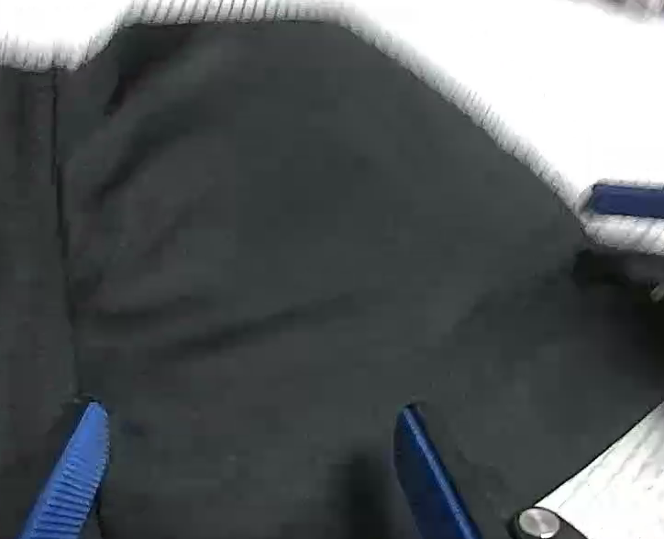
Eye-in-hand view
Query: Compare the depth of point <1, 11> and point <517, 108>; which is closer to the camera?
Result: point <1, 11>
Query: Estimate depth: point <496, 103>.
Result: 37.9 centimeters
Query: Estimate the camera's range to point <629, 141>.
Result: 42.2 centimeters
